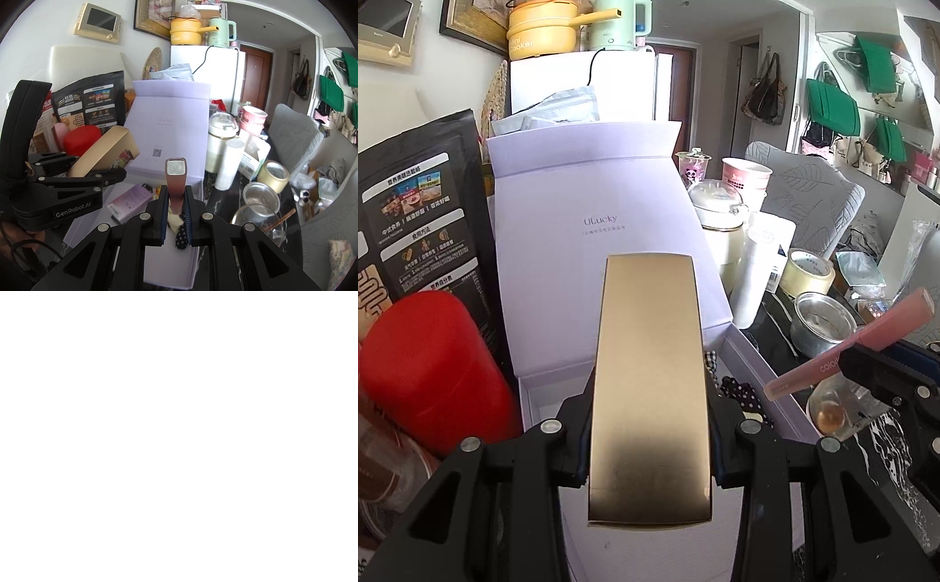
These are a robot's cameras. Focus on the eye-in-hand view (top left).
how far away is the lavender box @ [170, 264] from the camera in this shot
Give it in m. Use a full sentence. The depth of the lavender box @ [170, 264] is 0.181 metres.
Guess how far the purple packet @ [129, 202] is from the lens. Give it in m. Use a full sentence. In camera coordinates, the purple packet @ [129, 202] has a depth of 0.249 metres.
Do you think the spot at pixel [107, 128] or the pink stick @ [176, 179] is closer to the camera? Use a full sentence. Between the spot at pixel [107, 128] and the pink stick @ [176, 179], the lens is nearest to the pink stick @ [176, 179].
Identify whichever of the spot at pixel [89, 202] and the spot at pixel [181, 76] lies farther from the camera. Use a full sentence. When the spot at pixel [89, 202] and the spot at pixel [181, 76] are compared by camera distance, the farther is the spot at pixel [181, 76].
What depth would a depth sensor at the camera report for the spot at pixel [169, 90]? Give it in m. Use a full sentence. Measured from the camera, the spot at pixel [169, 90] is 0.356 metres away.
Tell me the distance from the viewpoint to the spot at pixel [166, 199]. Give it in m. Use a full sentence. Along the camera's viewing axis, the spot at pixel [166, 199] is 0.098 metres out.
